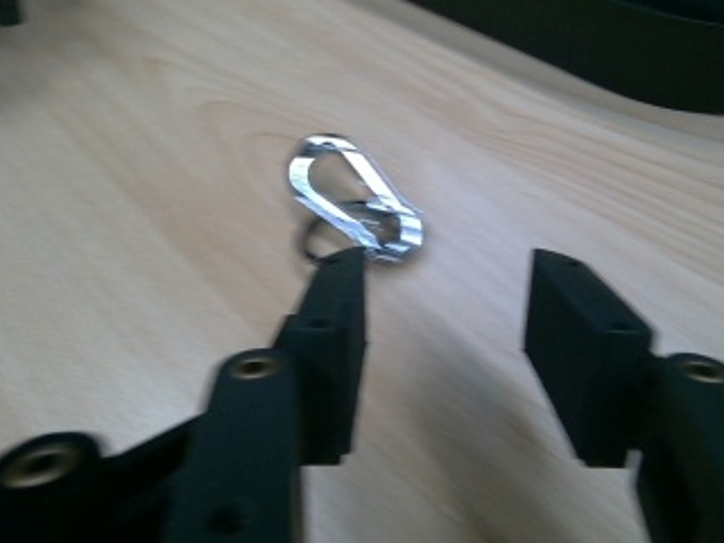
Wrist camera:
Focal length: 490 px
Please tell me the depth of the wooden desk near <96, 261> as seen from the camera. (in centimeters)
Seen from the camera, the wooden desk near <96, 261> lies at a depth of 16.5 centimeters.
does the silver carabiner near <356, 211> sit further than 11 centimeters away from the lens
Yes
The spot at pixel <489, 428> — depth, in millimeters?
Along the camera's viewing axis, the spot at pixel <489, 428> is 114 millimeters out.
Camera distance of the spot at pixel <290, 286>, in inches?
The spot at pixel <290, 286> is at a depth of 5.7 inches.
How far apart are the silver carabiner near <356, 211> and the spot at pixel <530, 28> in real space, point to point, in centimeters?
The distance of the silver carabiner near <356, 211> from the spot at pixel <530, 28> is about 9.4 centimeters.
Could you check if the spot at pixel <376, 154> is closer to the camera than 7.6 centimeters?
No
